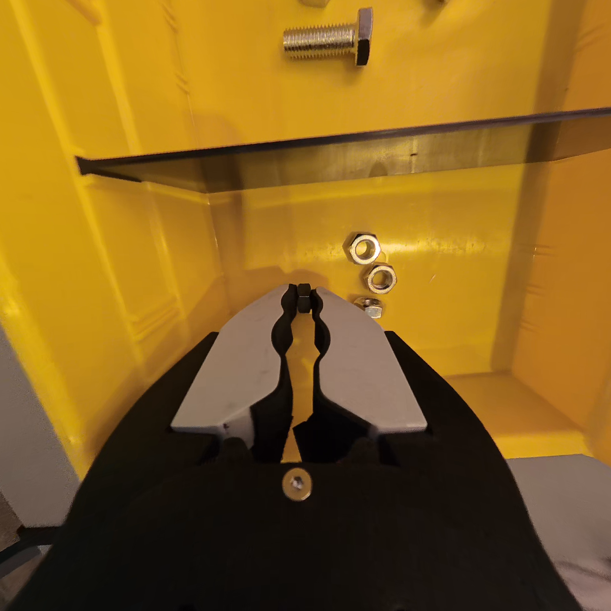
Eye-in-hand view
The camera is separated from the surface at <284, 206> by 14.1 centimeters.
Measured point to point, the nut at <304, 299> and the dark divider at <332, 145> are 7.5 centimeters apart.
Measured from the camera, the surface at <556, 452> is 13.5 centimeters away.
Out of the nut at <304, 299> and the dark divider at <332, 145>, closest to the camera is the dark divider.
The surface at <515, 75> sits 12.2 centimeters from the camera.
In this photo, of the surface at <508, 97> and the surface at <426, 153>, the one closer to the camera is the surface at <426, 153>.
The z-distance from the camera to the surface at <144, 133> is 9.3 centimeters.
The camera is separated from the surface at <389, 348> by 8.7 centimeters.
